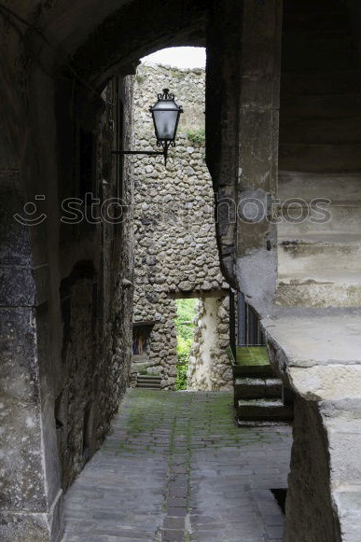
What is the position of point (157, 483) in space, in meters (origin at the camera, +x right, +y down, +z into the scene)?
(-0.19, 1.74, 5.65)

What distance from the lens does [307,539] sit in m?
3.54

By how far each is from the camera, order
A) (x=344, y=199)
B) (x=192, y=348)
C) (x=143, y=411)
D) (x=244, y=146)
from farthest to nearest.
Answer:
(x=192, y=348) > (x=143, y=411) > (x=344, y=199) > (x=244, y=146)

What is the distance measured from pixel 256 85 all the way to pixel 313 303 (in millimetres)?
1293

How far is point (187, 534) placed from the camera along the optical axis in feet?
14.9

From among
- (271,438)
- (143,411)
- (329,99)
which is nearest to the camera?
(329,99)

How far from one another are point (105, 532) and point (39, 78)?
298 centimetres

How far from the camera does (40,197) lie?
422 cm

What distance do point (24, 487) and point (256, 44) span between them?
292 cm

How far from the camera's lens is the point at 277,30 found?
3.78m

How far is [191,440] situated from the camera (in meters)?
7.23

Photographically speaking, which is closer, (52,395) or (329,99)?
(52,395)

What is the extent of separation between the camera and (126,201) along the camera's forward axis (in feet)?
33.2

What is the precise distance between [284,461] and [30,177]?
12.0 feet

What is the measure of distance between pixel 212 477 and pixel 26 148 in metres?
3.35

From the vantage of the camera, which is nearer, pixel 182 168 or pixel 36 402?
pixel 36 402

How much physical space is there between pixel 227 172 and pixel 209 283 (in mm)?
10001

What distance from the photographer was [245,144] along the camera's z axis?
3772 millimetres

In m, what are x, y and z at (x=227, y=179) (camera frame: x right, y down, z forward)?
(0.28, -0.55, 3.97)

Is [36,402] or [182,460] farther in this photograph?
[182,460]

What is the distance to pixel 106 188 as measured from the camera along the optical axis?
7.50m

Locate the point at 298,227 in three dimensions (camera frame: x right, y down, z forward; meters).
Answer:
(0.77, -0.29, 4.35)

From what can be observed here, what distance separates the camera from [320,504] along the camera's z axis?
3248 millimetres
